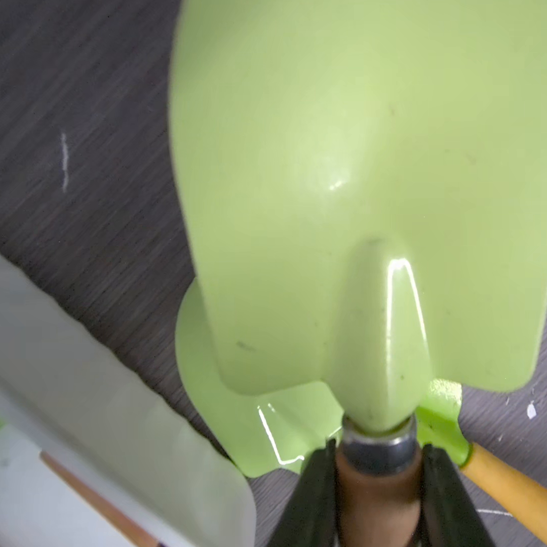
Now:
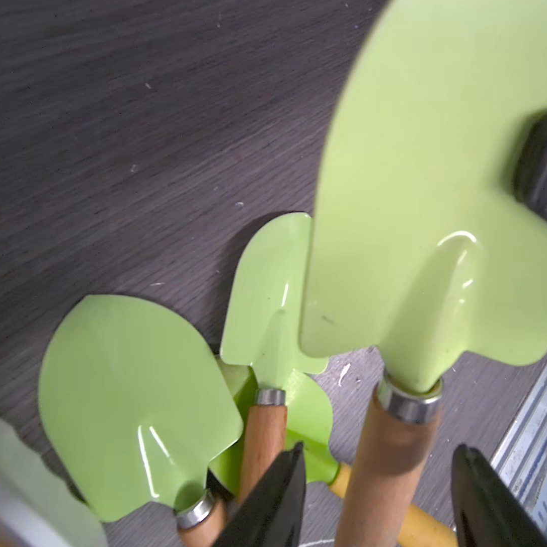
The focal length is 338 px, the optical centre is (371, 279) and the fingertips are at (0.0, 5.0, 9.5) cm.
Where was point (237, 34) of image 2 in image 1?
out of view
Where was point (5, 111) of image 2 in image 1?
[87, 97]
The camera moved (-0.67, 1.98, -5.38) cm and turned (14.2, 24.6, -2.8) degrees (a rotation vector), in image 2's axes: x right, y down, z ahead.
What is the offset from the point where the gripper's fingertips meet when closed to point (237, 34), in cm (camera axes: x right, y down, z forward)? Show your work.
Match in image 1: out of view, so can't triangulate
Depth ≈ 20.2 cm
Right of the camera ≈ -8.1 cm
Down from the camera ≈ -13.7 cm
From the fingertips = (right, down, depth) - fingertips = (-8.1, -13.7, 20.2) - (0.0, 5.0, 9.5) = (-8.1, -18.7, 10.7) cm
Would the fingertips close on that exact spot? no
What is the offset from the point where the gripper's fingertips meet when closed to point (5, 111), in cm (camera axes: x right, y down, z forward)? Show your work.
Match in image 1: (87, 97)
Lens distortion: small
Without the rotation = (87, 97) rotated by (-14.2, -24.6, 2.8) degrees = (-224, 89)
Disparity in x = -224 - 5 = -229 px
Pixels from centre = -224 - 371 = -595 px
Depth = (focal length · move right - pixels from centre · move ahead) / disparity = (338 · (-0.67) - (-595) · (-5.38)) / (-229) = (-226.46 - 3201.1) / (-229) = -3427.56 / (-229) = 15.0 cm
Right of the camera ≈ -16.4 cm
Down from the camera ≈ -7.0 cm
From the fingertips = (right, down, depth) - fingertips = (-16.4, -7.0, 15.0) - (0.0, 5.0, 9.5) = (-16.4, -12.0, 5.5) cm
Would the fingertips close on that exact spot? no
